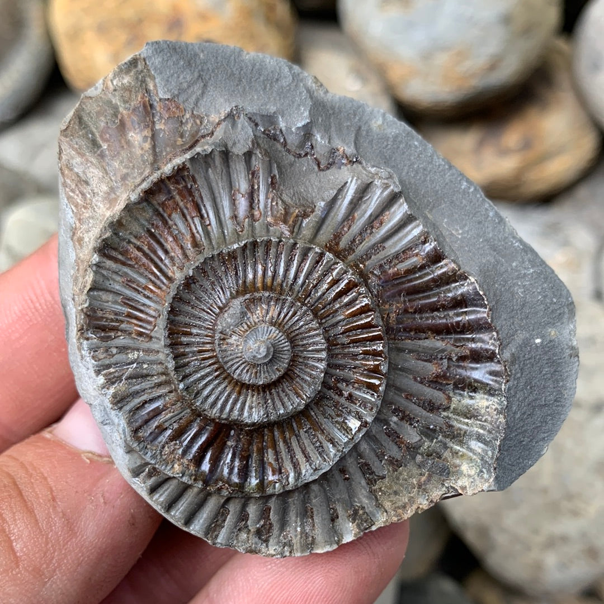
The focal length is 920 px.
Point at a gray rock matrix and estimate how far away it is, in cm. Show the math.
Location: (425, 198)
Edge pixels: (91, 89), (574, 350)
Apparent size = √((574 - 91)² + (350 - 89)²) = 549 px
Real size ≈ 8.0 cm
Distance = focal length × real size / apparent size = 920 × 8.0 / 549 = 13.4 cm
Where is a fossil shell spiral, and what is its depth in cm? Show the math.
Location: (295, 307)
Edge pixels: (74, 114), (505, 484)
Apparent size = √((505 - 74)² + (484 - 114)²) = 568 px
Real size ≈ 7.9 cm
Distance = focal length × real size / apparent size = 920 × 7.9 / 568 = 12.8 cm
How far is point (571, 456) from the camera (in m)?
0.189
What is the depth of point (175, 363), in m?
0.124
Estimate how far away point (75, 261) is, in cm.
13.1
